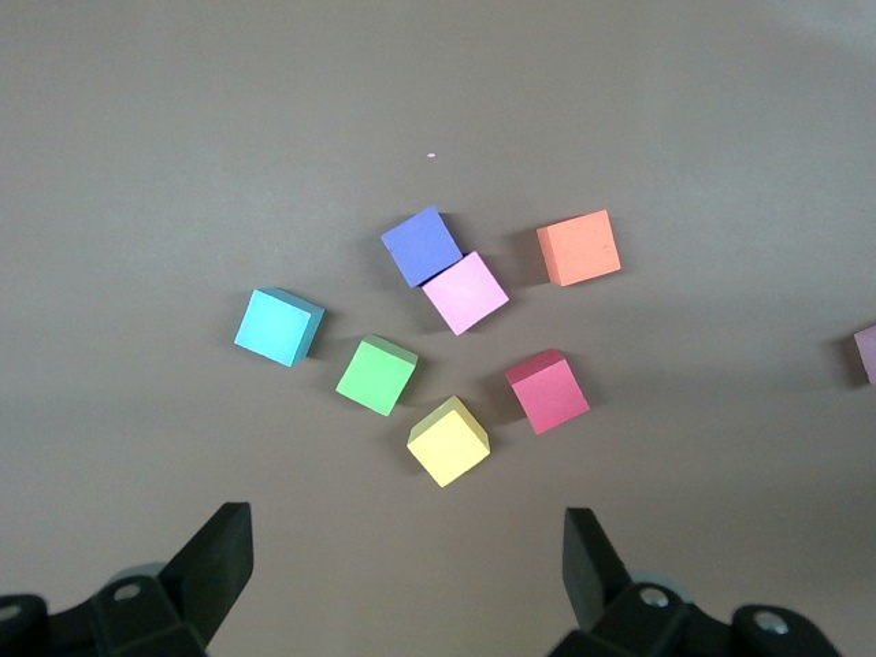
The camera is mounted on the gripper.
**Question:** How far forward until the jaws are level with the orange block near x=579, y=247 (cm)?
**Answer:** approximately 36.3 cm

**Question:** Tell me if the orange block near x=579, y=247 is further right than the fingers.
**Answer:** yes

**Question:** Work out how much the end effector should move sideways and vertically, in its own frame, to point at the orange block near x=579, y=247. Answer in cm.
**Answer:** right 14.3 cm / up 11.6 cm

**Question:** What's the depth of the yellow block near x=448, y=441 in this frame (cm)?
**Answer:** approximately 54.5 cm

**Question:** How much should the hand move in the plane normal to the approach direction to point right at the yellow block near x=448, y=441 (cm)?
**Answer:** right 1.6 cm / down 8.1 cm

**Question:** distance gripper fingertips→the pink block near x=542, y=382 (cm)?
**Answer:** approximately 38.9 cm

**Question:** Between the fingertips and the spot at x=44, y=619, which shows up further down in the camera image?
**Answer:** the spot at x=44, y=619

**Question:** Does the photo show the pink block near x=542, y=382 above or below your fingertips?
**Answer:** above

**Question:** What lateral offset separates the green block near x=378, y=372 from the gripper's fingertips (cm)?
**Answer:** left 5.5 cm

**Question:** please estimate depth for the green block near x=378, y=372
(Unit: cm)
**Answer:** approximately 53.5 cm

